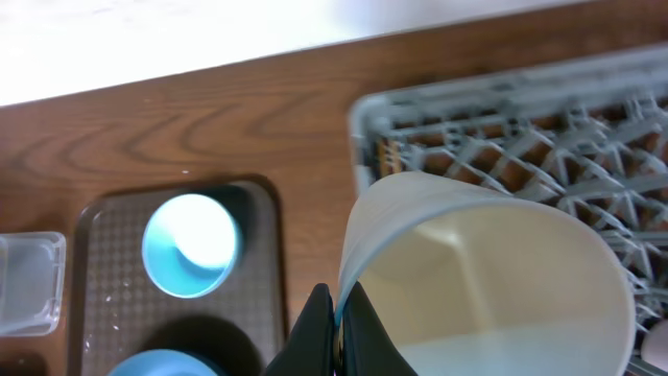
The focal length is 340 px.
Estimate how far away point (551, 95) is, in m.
0.345
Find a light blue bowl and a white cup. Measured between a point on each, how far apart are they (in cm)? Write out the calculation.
Light blue bowl: pixel (186, 278), depth ~ 41.8 cm
White cup: pixel (516, 285), depth ~ 12.6 cm
Offset across the image ~ 26.0 cm
Depth offset = 41.8 - 12.6 = 29.2 cm
Distance = sqrt(offset across the image**2 + depth offset**2) = sqrt(26.0**2 + 29.2**2) = 39.1 cm
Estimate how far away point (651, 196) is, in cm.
35.2
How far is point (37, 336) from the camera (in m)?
0.468
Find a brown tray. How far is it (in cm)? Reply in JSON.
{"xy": [223, 325], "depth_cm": 42.1}
